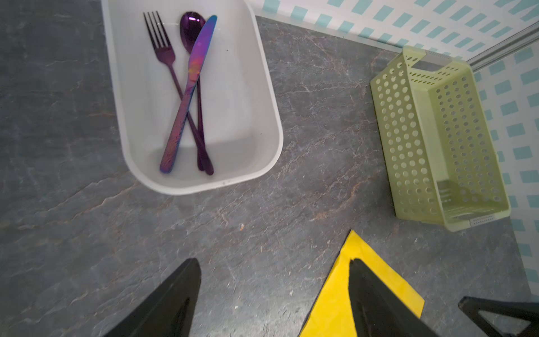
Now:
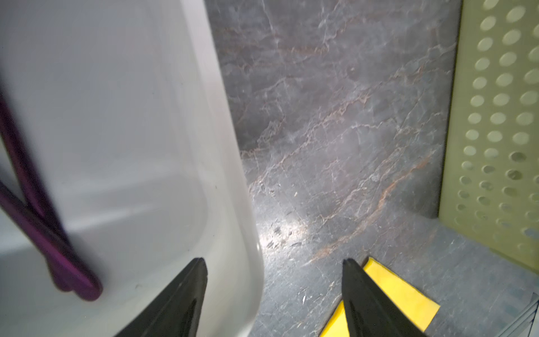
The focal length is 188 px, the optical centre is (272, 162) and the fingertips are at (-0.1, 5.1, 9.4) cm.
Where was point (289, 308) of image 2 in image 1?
[302, 249]
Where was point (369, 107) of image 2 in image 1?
[336, 141]
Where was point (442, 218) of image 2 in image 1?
[397, 213]
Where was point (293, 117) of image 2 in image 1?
[301, 141]
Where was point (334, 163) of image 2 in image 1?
[322, 164]
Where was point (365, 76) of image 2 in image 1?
[332, 128]
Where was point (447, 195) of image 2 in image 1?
[395, 195]
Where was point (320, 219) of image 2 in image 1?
[317, 194]
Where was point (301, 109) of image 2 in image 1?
[304, 138]
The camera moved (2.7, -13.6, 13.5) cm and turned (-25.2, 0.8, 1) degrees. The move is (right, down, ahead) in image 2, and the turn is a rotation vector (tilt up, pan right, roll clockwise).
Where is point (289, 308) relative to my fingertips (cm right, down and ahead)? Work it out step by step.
Match in image 1: (302, 249)
Lens distortion: small
Corrected for the turn = (302, 249) rotated by (25.2, -0.8, -1) degrees = (297, 160)
Parallax in y = 160 - 308 = -148 px
Pixels from centre = 160 - 162 = -2 px
Depth = (focal length * move down - pixels from centre * move ahead) / parallax = (188 * (-13.6) - (-2) * 13.5) / (-148) = (-2556.8 - (-27)) / (-148) = -2529.8 / (-148) = 17.1 cm
Right of the camera: about 1.5 cm
Down from the camera: about 12.4 cm
Offset = (right, down, depth) - fingertips = (1.5, 12.4, 17.1) - (-0.1, 5.1, 9.4) = (1.6, 7.3, 7.7) cm
Between the fingers? no
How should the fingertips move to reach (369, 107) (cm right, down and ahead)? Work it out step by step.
Match in image 1: (336, 141)
Lens distortion: small
Corrected for the turn = (336, 141) rotated by (25.2, -0.8, -1) degrees = (342, 45)
Parallax in y = 45 - 107 = -62 px
Pixels from centre = 45 - 162 = -117 px
Depth = (focal length * move down - pixels from centre * move ahead) / parallax = (188 * (-13.6) - (-117) * 13.5) / (-62) = (-2556.8 - (-1579.5)) / (-62) = -977.3 / (-62) = 15.8 cm
Right of the camera: about 8.1 cm
Down from the camera: about -4.3 cm
Offset = (right, down, depth) - fingertips = (8.1, -4.3, 15.8) - (-0.1, 5.1, 9.4) = (8.2, -9.4, 6.4) cm
Between the fingers? no
